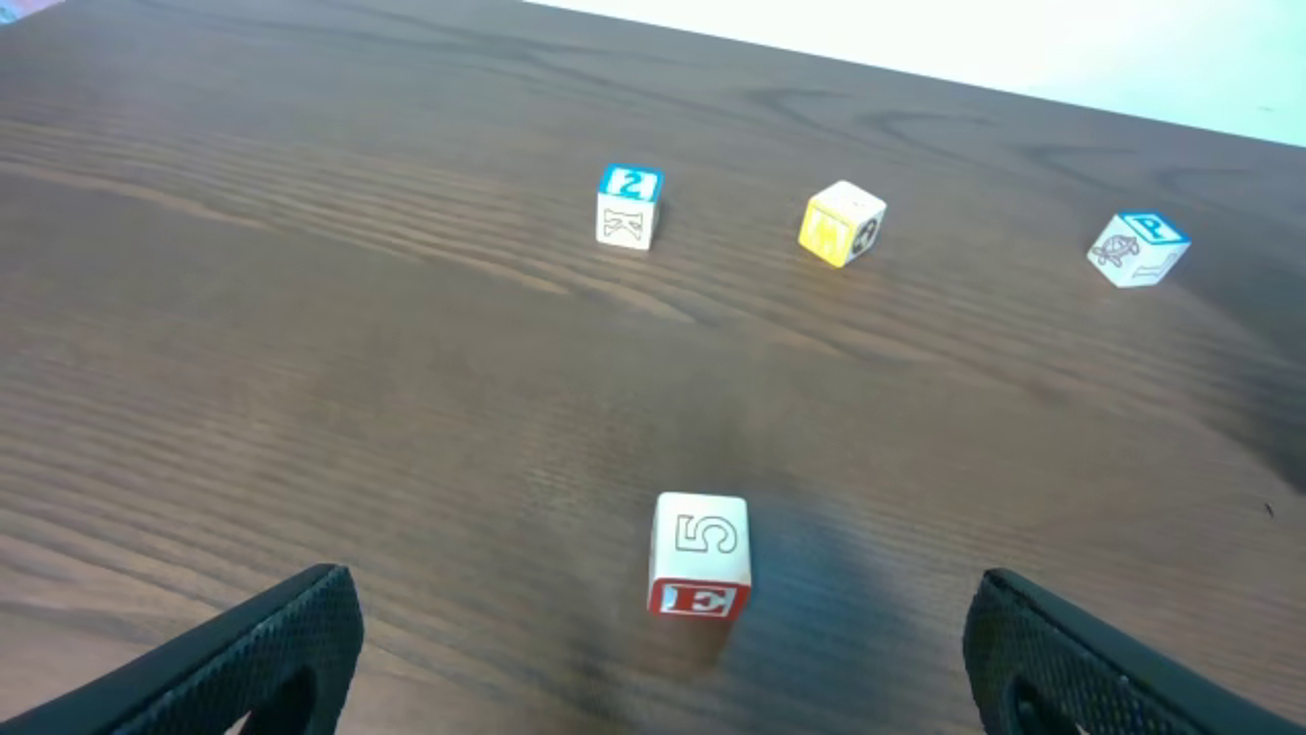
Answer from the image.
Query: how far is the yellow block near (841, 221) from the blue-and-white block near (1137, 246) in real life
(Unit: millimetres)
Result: 165
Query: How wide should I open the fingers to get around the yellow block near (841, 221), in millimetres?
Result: 41
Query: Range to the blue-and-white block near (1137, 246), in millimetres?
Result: 353
